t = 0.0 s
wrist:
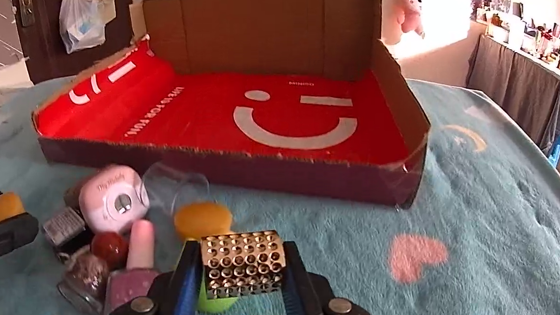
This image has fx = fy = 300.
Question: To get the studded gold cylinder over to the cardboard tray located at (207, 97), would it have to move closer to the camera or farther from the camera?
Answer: Farther.

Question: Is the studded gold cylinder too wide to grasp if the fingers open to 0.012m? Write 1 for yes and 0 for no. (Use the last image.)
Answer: 1

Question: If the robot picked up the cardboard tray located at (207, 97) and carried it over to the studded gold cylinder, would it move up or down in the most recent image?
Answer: Down.

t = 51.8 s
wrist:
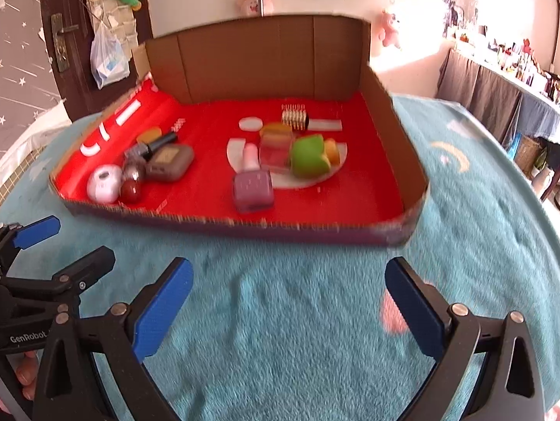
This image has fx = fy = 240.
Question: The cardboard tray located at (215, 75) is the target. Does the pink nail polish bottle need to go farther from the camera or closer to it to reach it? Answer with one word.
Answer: Farther.

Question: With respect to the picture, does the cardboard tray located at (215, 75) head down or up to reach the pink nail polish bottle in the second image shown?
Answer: Down.

